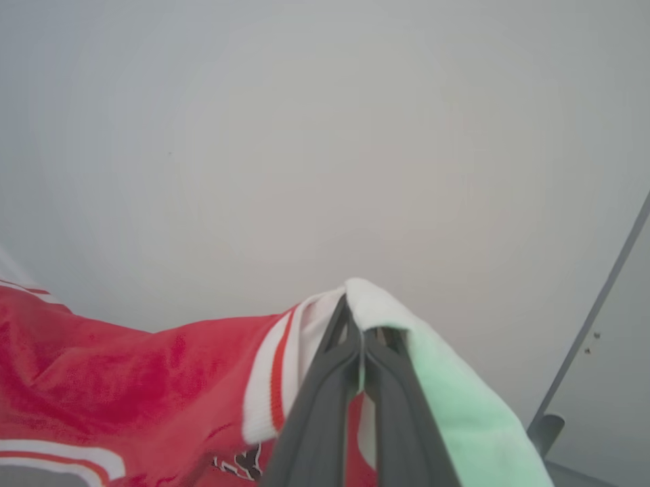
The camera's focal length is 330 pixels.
What is the distance between the camera and pixel (601, 251)? Use a full sentence. The estimated depth of pixel (601, 251) from the camera is 0.397m.
Give me the range from the camera to pixel (229, 218). Use a full sentence. From where the picture was taken, pixel (229, 218) is about 0.622m away.
Please determine how far apart pixel (629, 427) and pixel (632, 435) are. Use a full sentence. The 3D distance between pixel (629, 427) and pixel (632, 435) comes to 0.026m.
If you stretched a string from pixel (91, 120) straight to pixel (229, 218), how long would it be? Use a full sentence. A string stretched from pixel (91, 120) to pixel (229, 218) would measure 0.317m.
How far away does pixel (415, 87) sit from the point where this was shot? Use a full sentence. The estimated depth of pixel (415, 87) from the camera is 0.411m.
In this picture, how far from the camera is pixel (632, 435)? Use a full sentence. The camera is separated from pixel (632, 435) by 0.570m.
Hey, which is nearer the camera, pixel (428, 24) or pixel (91, 120)? Use a full sentence. Between pixel (428, 24) and pixel (91, 120), the one closer to the camera is pixel (428, 24).
